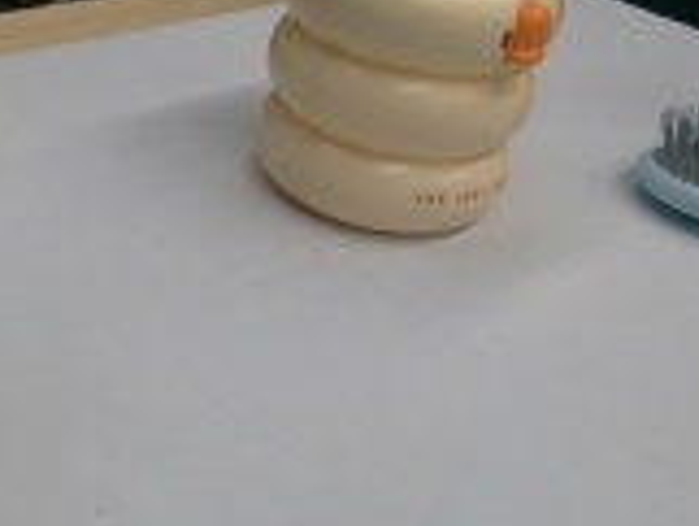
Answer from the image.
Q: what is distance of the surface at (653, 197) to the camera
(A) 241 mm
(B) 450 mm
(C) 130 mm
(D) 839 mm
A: B
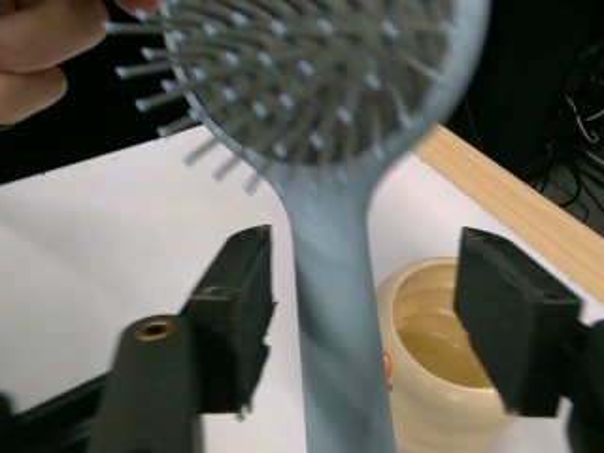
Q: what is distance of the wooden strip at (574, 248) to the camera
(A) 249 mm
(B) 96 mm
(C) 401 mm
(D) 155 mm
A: C
